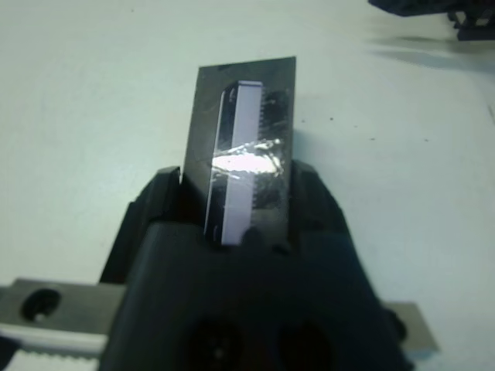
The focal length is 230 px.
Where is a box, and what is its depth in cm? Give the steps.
Location: (236, 179)
Opposite edges: (187, 147), (290, 152)
Size in the image = sqrt((290 - 187)^2 + (152 - 147)^2) = 103 px
Actual size ≈ 4.7 cm
Depth = focal length * actual size / size in the image = 230 * 4.7 / 103 = 10.5 cm
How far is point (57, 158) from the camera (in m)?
0.168
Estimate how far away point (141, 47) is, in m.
0.206
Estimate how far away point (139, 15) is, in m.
0.225
